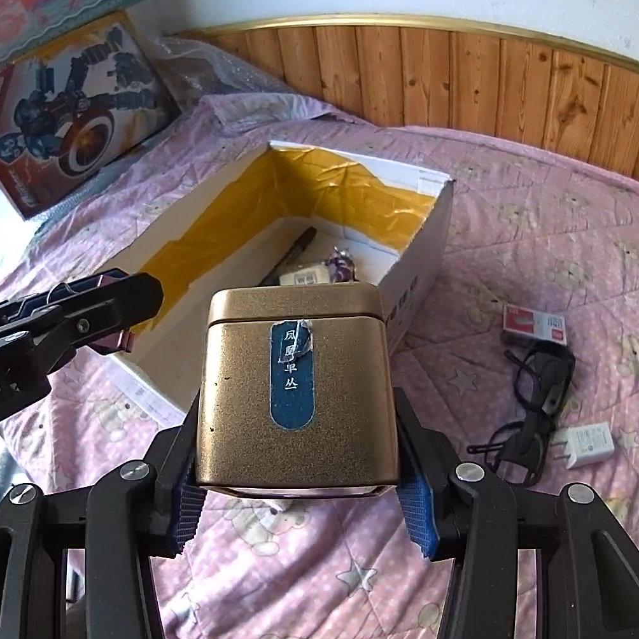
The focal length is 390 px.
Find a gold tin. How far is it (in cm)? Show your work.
Pixel: (297, 380)
Opposite edges: (200, 396), (391, 387)
Size in pixels = √((391 - 200)² + (396 - 387)²) = 191 px
Real size ≈ 4.4 cm
Depth = focal length × real size / size in pixels = 390 × 4.4 / 191 = 9.0 cm
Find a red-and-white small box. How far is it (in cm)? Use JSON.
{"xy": [536, 324], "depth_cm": 32.8}
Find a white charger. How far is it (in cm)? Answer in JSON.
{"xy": [587, 444], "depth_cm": 23.3}
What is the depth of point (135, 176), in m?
0.689
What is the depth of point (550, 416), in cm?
27.3
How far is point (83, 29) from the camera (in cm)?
63.2
